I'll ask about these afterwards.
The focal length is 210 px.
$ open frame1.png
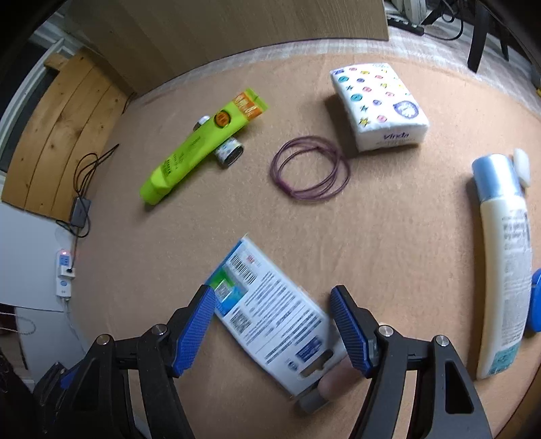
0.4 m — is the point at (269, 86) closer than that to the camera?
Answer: Yes.
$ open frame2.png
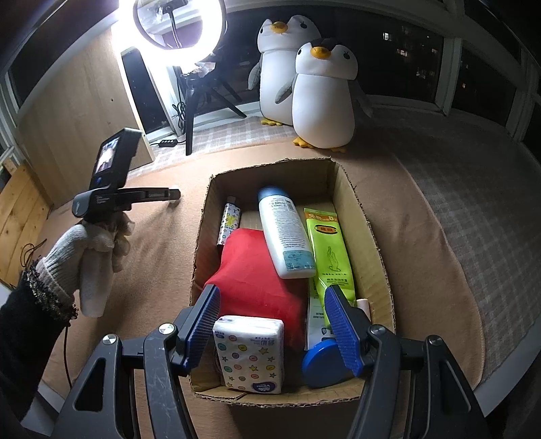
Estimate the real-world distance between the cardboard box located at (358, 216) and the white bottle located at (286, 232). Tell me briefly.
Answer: Around 0.081 m.
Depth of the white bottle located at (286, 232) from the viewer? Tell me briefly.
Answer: Estimated at 0.212 m.
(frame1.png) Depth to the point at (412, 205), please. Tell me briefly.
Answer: Somewhere near 0.112 m.
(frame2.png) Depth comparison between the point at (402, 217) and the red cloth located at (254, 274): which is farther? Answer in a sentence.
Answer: My answer is the point at (402, 217).
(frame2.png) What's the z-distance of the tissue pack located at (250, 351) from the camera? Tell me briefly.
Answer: 0.145 m.
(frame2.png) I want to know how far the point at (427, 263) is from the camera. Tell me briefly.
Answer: Depth: 0.220 m.
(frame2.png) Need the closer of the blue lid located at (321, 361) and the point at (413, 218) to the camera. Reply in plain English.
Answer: The blue lid located at (321, 361), by the look of it.
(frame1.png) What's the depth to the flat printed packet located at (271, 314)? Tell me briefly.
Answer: Roughly 0.129 m from the viewpoint.
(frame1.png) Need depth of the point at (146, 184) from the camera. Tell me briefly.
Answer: Approximately 0.188 m.
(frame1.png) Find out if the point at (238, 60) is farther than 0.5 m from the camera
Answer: No.
